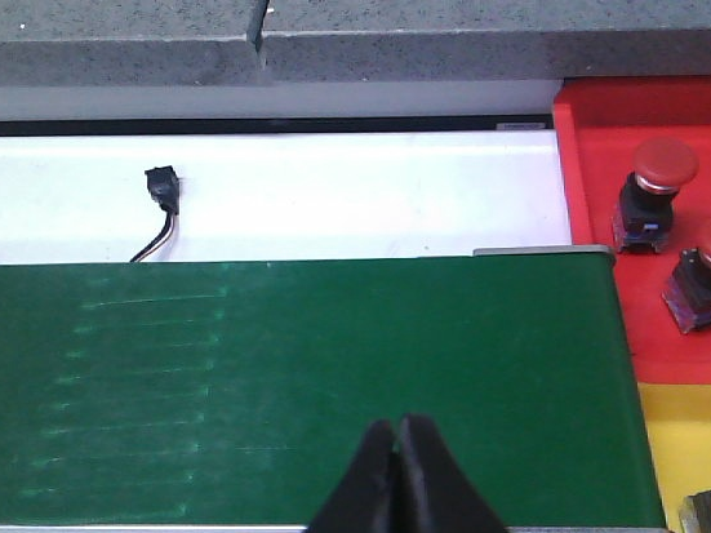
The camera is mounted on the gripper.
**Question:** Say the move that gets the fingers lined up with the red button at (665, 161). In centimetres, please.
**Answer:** 15.4 to the right; 1.2 up

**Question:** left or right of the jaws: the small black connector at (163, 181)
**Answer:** left

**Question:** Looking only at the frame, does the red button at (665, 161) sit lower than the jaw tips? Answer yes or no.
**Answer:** no

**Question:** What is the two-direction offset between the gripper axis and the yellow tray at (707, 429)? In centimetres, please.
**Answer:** 17.4 to the right; 12.9 down

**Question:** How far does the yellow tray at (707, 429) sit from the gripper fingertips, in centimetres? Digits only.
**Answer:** 30.9

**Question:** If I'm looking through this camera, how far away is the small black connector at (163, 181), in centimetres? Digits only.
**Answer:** 47.8

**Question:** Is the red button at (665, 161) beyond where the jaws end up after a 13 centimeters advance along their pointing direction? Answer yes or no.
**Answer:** yes

